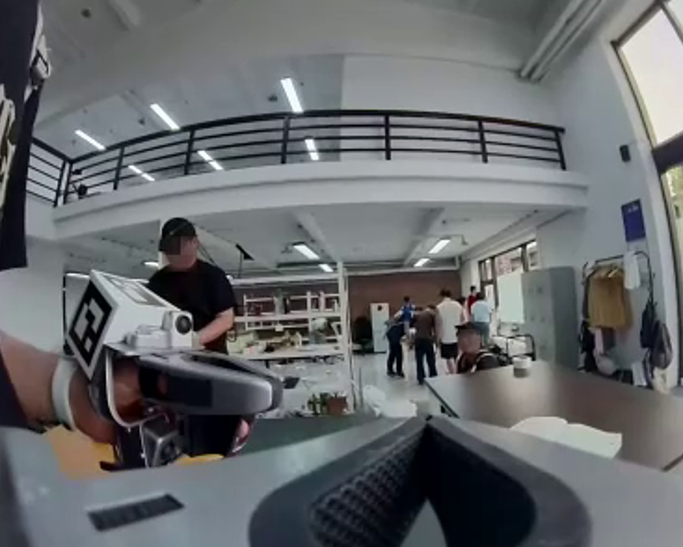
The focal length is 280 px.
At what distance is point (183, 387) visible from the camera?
0.645ft

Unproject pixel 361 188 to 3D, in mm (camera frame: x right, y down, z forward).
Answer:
(215, -993, 3252)

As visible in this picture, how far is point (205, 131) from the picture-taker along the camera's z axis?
3.992 m

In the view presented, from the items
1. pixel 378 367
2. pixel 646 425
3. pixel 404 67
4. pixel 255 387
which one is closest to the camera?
pixel 255 387

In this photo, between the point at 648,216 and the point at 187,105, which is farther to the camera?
the point at 187,105

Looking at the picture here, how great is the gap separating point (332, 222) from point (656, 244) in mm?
4650

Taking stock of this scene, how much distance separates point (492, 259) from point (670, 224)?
3.959 m

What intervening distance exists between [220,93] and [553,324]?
26.310 feet

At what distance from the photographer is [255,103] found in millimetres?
6200

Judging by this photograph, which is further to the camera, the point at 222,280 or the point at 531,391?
the point at 222,280

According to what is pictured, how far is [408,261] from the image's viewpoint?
6.073 meters

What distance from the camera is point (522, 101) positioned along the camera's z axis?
3407mm

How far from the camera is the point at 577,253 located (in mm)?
3117

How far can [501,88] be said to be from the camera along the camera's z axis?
3478mm

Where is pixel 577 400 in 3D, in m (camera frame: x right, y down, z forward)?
(0.889, 0.511, 0.770)

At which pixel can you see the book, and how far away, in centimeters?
(564, 436), 53.4 centimeters

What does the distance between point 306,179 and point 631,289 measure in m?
3.871

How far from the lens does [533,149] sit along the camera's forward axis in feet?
10.676
